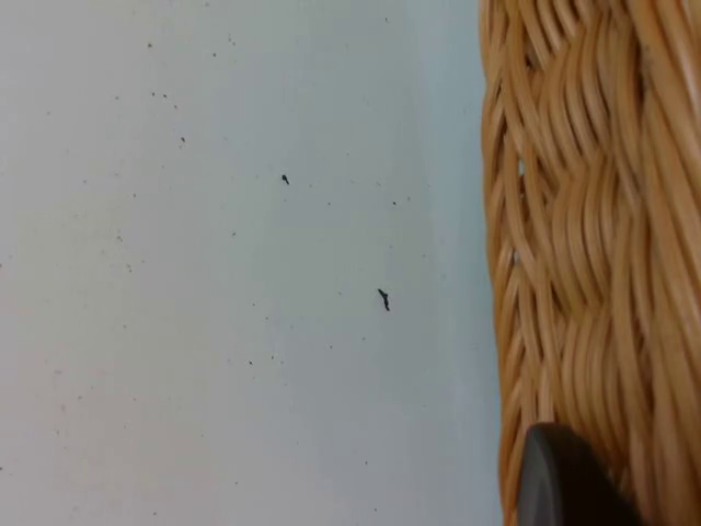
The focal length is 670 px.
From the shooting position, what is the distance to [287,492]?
0.780 ft

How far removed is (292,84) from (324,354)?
110 millimetres

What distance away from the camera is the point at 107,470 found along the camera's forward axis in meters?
0.21

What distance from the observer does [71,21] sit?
0.778 feet

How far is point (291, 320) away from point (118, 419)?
70mm

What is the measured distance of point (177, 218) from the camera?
0.24m

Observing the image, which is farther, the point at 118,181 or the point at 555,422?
the point at 118,181

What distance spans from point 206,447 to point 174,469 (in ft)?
0.04

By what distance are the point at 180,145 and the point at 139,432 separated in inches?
3.96

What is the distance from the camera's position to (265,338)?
9.64 inches

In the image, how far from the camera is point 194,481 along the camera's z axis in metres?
0.22

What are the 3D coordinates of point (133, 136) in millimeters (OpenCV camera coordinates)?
(-77, -48, 235)

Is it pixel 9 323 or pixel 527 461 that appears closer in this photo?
pixel 527 461

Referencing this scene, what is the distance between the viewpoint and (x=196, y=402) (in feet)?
0.74

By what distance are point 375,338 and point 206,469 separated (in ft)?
0.28

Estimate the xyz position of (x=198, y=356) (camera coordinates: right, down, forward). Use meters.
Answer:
(-0.053, 0.028, 0.230)

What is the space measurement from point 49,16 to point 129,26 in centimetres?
2.6

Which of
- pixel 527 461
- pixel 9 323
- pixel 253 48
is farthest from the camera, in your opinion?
pixel 253 48

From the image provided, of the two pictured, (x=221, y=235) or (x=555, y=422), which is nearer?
(x=555, y=422)

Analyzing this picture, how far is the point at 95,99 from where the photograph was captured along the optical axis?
9.19 inches

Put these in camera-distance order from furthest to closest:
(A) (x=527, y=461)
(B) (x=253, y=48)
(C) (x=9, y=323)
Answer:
1. (B) (x=253, y=48)
2. (C) (x=9, y=323)
3. (A) (x=527, y=461)

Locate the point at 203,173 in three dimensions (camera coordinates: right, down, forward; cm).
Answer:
(-5.5, -3.7, 24.5)

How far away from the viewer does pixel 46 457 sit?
0.20 m
